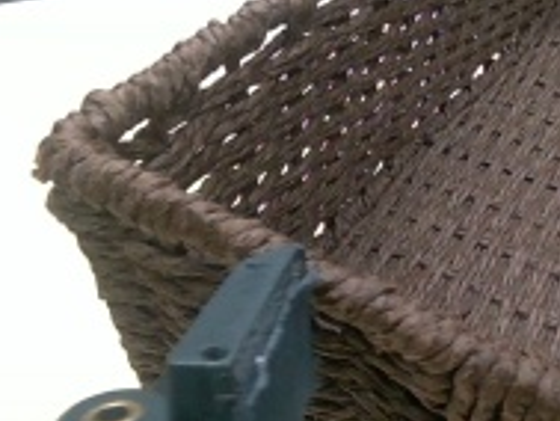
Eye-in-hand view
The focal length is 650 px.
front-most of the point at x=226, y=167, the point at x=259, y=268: The point at x=259, y=268.
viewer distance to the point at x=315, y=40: 23.8 cm.
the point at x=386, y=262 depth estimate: 25.5 cm.
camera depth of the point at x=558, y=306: 23.2 cm.
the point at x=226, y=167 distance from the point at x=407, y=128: 11.2 cm.
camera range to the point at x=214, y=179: 21.5 cm.
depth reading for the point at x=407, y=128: 29.7 cm.
